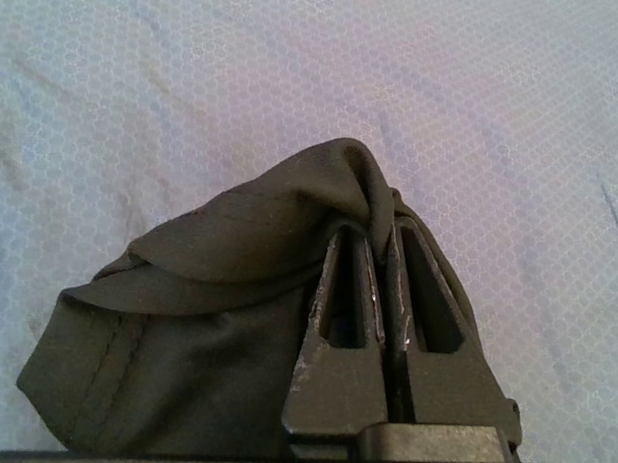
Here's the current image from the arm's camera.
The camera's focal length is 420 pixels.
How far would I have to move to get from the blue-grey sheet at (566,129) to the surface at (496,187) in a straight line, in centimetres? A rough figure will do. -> roughly 9 centimetres
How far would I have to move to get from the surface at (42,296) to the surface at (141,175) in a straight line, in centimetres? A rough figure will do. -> roughly 8 centimetres
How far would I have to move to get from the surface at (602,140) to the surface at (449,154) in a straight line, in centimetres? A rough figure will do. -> roughly 13 centimetres
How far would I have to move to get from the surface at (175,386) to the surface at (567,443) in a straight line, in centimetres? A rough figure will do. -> roughly 19 centimetres
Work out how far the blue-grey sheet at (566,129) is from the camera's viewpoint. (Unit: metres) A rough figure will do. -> roughly 0.29 metres
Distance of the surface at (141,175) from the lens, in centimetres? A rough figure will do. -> roughly 23 centimetres
